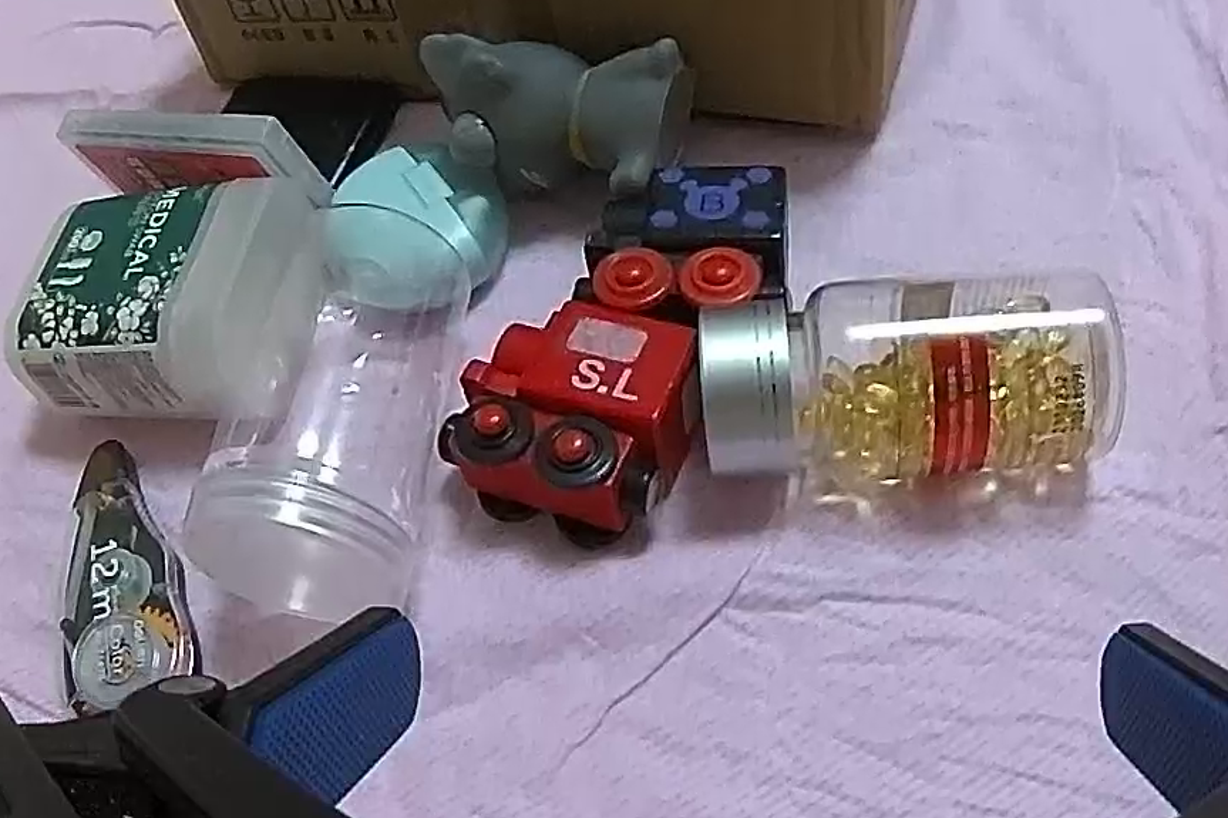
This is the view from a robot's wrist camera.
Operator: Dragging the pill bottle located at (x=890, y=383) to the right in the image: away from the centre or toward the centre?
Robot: away from the centre
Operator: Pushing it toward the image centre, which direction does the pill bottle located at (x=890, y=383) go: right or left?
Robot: left
